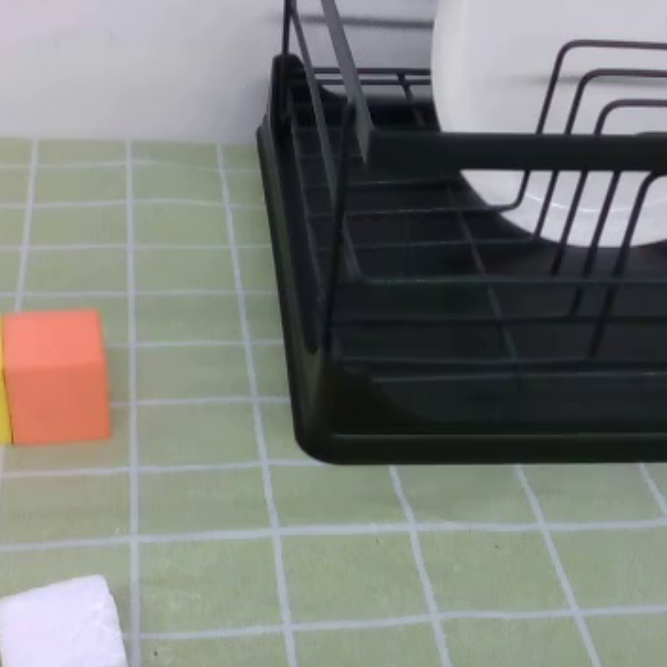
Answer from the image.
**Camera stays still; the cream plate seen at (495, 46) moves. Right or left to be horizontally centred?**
left

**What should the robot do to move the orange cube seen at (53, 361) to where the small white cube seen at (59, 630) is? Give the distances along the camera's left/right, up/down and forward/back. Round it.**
2 centimeters to the right, then 8 centimeters down, then 9 centimeters back

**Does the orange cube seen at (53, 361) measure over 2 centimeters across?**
yes

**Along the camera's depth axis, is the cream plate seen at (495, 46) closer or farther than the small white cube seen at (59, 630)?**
farther

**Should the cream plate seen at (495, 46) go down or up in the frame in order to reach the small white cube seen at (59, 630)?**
down

